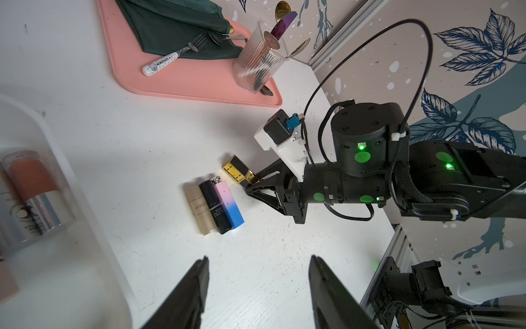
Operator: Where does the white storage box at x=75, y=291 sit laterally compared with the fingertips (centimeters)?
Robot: Approximately 16.6 centimeters to the left.
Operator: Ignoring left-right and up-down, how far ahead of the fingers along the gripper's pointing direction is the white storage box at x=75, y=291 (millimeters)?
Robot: Around 36 millimeters to go.
